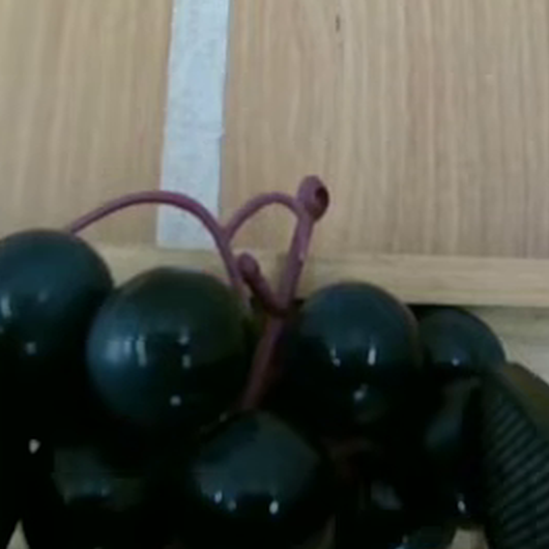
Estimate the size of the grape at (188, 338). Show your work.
Real span ≈ 2.1 cm
Edges: (96, 401), (240, 304)
Apparent span = √((240 − 96)² + (401 − 304)²) = 174 px
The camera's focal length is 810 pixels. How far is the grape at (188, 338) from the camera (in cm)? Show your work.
Distance = focal length × real span ÷ apparent span = 810 × 2.1 ÷ 174 = 9.8 cm
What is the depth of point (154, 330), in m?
0.10
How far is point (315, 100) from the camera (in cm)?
16.6
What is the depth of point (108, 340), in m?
0.10
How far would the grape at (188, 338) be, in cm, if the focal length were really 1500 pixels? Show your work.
Distance = focal length × real span ÷ apparent span = 1500 × 2.1 ÷ 174 = 18.1 cm
